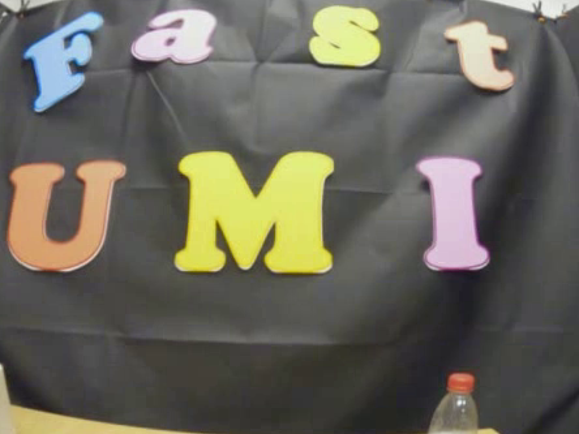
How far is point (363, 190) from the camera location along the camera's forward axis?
3.152 feet

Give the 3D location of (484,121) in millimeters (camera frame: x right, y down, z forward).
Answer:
(504, -309, 1010)

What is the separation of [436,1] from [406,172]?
725 millimetres

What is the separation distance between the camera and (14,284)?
84.9 cm

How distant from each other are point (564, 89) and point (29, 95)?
151.1 cm

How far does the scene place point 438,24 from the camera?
1.094 meters

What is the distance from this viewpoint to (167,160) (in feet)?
3.095

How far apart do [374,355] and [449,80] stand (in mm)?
845

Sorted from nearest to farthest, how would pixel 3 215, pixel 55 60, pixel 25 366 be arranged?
pixel 25 366, pixel 3 215, pixel 55 60

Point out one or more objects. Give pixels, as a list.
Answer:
- water bottle (453, 422)

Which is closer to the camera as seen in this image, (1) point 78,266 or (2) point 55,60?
(1) point 78,266

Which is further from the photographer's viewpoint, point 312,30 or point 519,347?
point 312,30

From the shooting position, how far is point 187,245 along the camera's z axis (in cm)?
90.6

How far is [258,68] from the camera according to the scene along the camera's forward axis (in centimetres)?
101.1

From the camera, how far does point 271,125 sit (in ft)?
3.206

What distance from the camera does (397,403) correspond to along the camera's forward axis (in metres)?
0.843

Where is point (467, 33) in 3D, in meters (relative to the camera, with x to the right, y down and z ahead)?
(0.508, -0.664, 1.074)

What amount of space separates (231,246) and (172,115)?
398 millimetres
